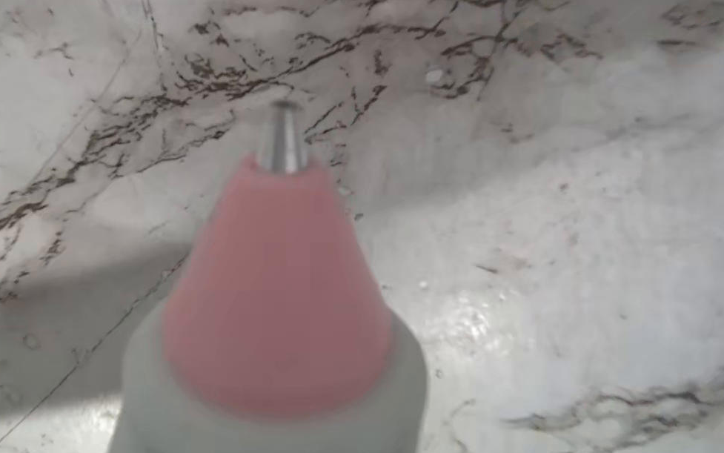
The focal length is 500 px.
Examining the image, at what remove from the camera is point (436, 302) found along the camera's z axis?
155 mm

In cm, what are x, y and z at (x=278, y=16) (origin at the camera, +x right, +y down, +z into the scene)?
(-2.3, -5.2, 12.9)

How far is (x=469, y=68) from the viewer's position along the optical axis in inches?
5.44

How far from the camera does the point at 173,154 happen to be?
5.35 inches

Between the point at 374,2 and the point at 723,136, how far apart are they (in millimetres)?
97

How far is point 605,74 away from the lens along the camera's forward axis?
14.2 cm

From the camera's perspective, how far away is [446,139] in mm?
142

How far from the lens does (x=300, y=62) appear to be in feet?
0.437

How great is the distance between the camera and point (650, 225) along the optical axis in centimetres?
15.5

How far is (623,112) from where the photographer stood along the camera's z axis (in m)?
0.145

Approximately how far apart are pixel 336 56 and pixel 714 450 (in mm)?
161

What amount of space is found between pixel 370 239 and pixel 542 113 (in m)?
0.055

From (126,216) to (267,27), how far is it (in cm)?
6.5

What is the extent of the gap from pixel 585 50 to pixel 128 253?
136 mm

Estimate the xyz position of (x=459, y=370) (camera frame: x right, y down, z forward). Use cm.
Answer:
(2.8, 4.1, 16.2)

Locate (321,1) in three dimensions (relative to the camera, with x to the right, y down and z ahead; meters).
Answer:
(-0.011, -0.055, 0.130)

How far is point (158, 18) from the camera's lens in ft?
0.413

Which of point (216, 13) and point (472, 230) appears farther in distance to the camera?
point (472, 230)

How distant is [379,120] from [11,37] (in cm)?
10.5

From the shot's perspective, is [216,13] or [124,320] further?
[124,320]

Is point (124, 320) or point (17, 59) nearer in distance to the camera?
point (17, 59)
